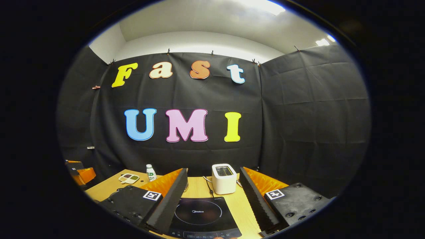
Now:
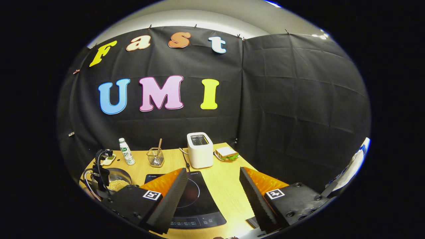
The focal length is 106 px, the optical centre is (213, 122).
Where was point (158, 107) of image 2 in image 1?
[184, 139]
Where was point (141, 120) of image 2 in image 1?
[167, 149]
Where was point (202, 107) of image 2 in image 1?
[225, 139]
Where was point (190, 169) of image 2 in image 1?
[213, 195]
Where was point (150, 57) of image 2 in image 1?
[175, 89]
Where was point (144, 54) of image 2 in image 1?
[168, 84]
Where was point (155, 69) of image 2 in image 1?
[180, 101]
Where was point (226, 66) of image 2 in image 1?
[246, 97]
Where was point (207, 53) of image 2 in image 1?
[227, 84]
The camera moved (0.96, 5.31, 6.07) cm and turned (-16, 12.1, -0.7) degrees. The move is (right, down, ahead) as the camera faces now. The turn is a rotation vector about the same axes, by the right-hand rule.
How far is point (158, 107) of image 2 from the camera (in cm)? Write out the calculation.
In image 1: (184, 139)
Lens distortion: too large to triangulate
Depth by eye ≈ 79.9 cm
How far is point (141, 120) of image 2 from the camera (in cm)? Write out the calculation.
In image 1: (167, 149)
Lens distortion: too large to triangulate
Depth by eye ≈ 76.9 cm
